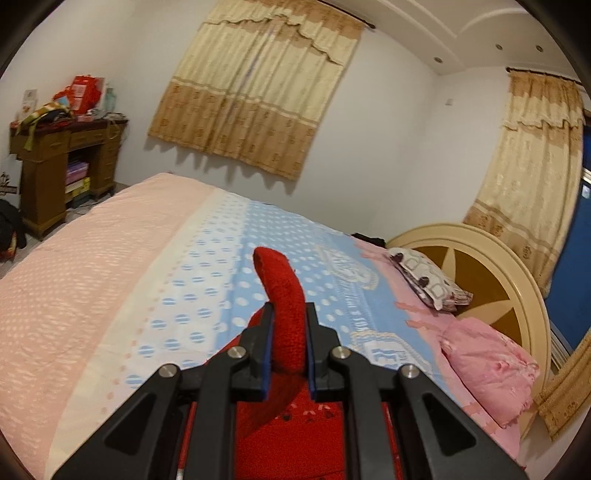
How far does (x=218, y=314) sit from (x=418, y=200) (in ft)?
6.34

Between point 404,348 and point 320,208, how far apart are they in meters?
1.81

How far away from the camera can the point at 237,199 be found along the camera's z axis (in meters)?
1.19

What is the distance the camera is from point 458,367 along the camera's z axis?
591mm

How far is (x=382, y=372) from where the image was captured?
0.225 ft

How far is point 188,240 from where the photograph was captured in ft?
2.17

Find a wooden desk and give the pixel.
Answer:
[62, 162]

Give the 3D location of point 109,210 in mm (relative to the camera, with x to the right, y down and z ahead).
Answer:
(-617, -141, 589)

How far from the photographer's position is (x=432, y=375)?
0.53 m

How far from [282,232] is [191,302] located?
0.63 meters

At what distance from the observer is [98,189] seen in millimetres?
1475

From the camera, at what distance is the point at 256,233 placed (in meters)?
0.91

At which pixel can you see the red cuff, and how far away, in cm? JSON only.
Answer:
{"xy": [282, 291], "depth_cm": 11.0}

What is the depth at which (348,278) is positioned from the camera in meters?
0.90

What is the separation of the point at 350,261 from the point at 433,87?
243.4cm

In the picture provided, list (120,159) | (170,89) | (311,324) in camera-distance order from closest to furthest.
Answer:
(311,324) → (170,89) → (120,159)

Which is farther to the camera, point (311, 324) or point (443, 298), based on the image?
point (443, 298)

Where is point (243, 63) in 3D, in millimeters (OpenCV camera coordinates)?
(-396, -1646, 1439)

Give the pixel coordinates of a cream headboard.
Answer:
[491,266]

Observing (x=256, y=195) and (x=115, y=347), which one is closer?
(x=115, y=347)
